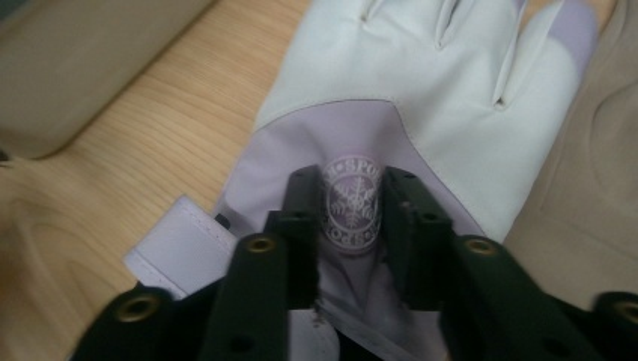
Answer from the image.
- length the round snowflake badge please
Write numbers in words.
- Three centimetres
- Need depth of the round snowflake badge from the camera. Write numbers in words.
- Ten centimetres
